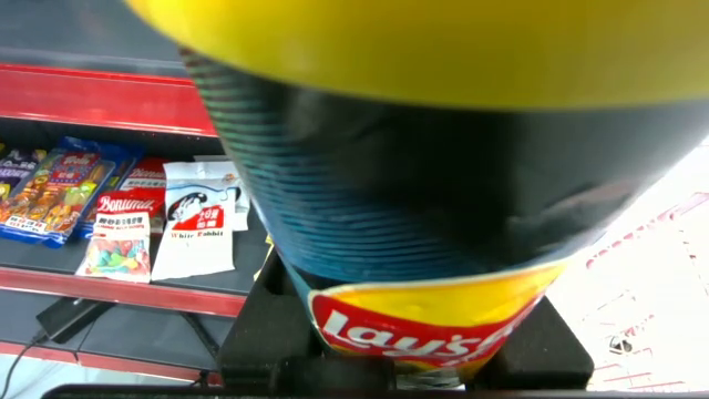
Check the photo: how much farther is the spot at (204, 206) than the spot at (53, 49), in centimetres? Roughly is fine.
37 centimetres.
Of the two, the spot at (204, 361) and the spot at (117, 186), which one is farther back?
The spot at (204, 361).
how far is it the spot at (88, 204) to the spot at (204, 361)
Report lengths in centimetres. Roughly is fine.
49 centimetres.
hey which is further back, the spot at (88, 204) or the spot at (85, 112)
The spot at (88, 204).
Does the spot at (33, 266) lie beyond 30 centimetres of the camera? True or false?
True.
